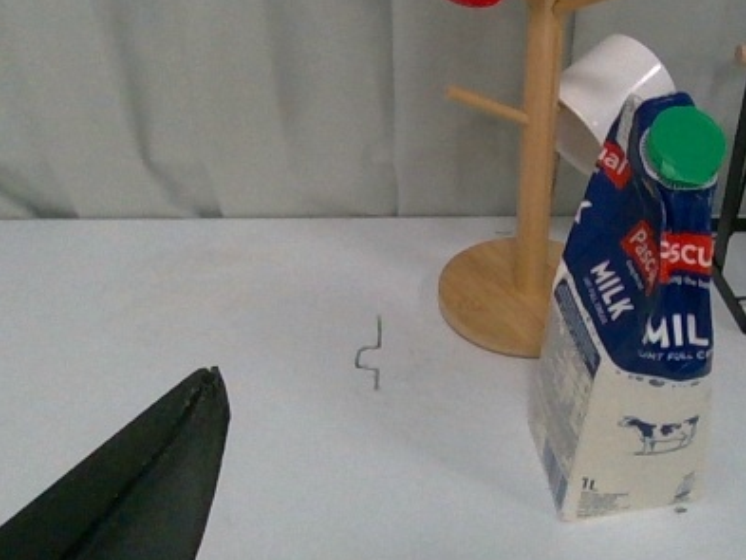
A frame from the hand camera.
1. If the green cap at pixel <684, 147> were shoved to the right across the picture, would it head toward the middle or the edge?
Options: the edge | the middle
the edge
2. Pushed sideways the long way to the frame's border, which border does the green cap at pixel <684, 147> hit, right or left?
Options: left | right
left
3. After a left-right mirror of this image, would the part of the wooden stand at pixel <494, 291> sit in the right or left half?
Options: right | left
left
